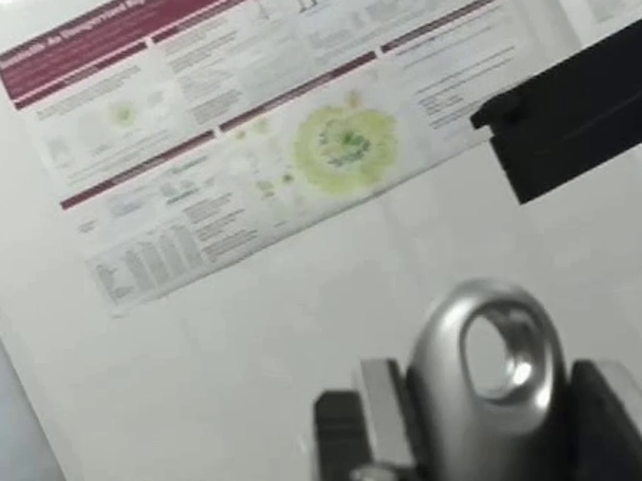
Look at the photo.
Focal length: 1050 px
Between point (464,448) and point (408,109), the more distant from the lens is point (408,109).
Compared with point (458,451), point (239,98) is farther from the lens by 249 centimeters.
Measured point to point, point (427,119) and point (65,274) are 98 centimeters apart.
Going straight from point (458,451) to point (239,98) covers 253 centimeters.
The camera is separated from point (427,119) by 269 centimeters.
